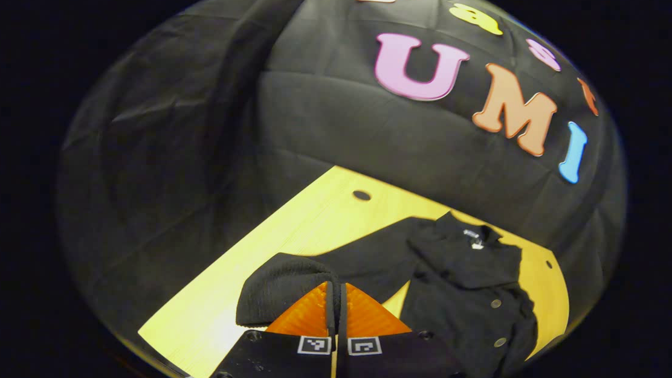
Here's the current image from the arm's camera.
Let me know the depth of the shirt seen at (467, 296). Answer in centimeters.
20.8 cm
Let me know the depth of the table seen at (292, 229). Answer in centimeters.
31.3 cm
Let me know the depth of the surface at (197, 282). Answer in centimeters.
17.2 cm
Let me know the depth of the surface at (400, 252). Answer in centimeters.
29.4 cm
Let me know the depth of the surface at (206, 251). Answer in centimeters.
53.6 cm
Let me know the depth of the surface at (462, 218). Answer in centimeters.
48.3 cm
